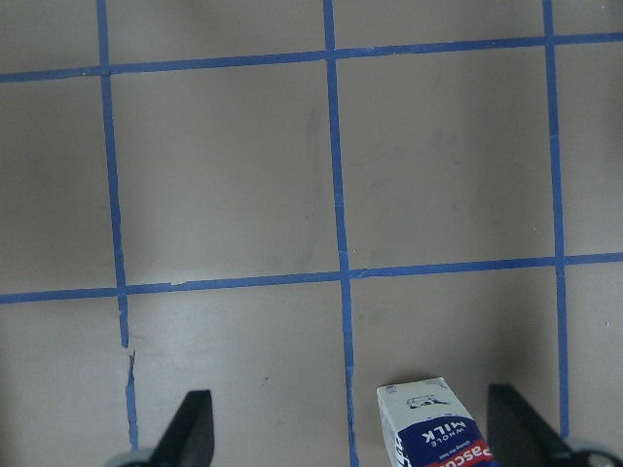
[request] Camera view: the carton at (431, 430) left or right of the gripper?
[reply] right
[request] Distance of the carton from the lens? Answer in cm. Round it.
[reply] 38
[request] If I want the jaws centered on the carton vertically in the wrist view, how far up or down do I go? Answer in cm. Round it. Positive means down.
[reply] +13
